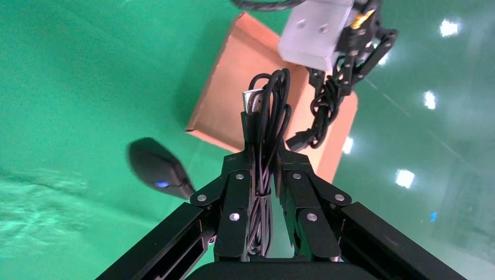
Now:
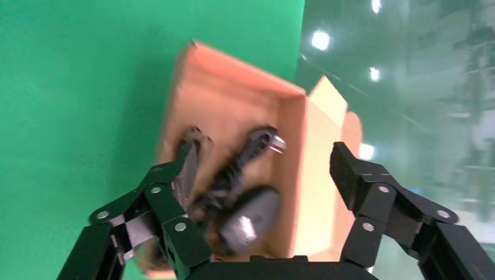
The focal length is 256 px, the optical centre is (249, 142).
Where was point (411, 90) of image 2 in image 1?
[464, 125]
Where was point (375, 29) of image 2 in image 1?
[438, 55]
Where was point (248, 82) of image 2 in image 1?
[278, 49]
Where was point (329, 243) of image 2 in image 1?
hidden
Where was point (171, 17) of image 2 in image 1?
out of view
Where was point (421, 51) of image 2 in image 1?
[488, 88]
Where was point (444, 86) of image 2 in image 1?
out of view
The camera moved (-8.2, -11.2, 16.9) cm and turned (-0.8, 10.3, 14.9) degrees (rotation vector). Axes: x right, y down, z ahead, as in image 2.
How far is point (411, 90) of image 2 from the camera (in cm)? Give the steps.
In image 1: (464, 125)
Lens distortion: small
Without the rotation = (464, 125) rotated by (0.8, -10.3, -14.9) degrees = (386, 81)
Parallax in x = 386 - 411 = -25 px
Pixels from centre = 386 - 249 = 137 px
Depth = (focal length × move right - pixels from centre × move ahead) / parallax = (256 × (-8.2) - 137 × 16.9) / (-25) = (-2099.2 - 2315.3) / (-25) = -4414.5 / (-25) = 176.6 cm
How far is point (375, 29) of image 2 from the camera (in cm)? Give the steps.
In image 1: (438, 55)
Lens distortion: small
Without the rotation = (438, 55) rotated by (0.8, -10.3, -14.9) degrees = (351, 24)
Parallax in x = 351 - 375 = -24 px
Pixels from centre = 351 - 249 = 102 px
Depth = (focal length × move right - pixels from centre × move ahead) / parallax = (256 × (-8.2) - 102 × 16.9) / (-24) = (-2099.2 - 1723.8) / (-24) = -3823 / (-24) = 159.3 cm
